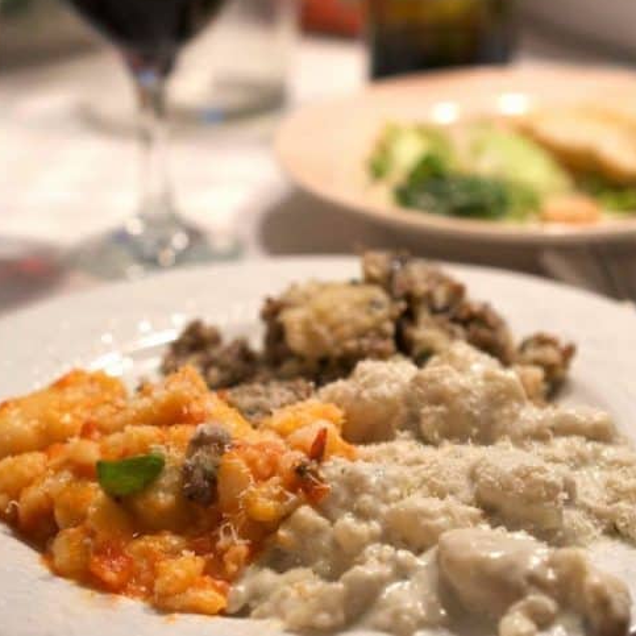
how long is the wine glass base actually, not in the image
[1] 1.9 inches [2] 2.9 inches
2
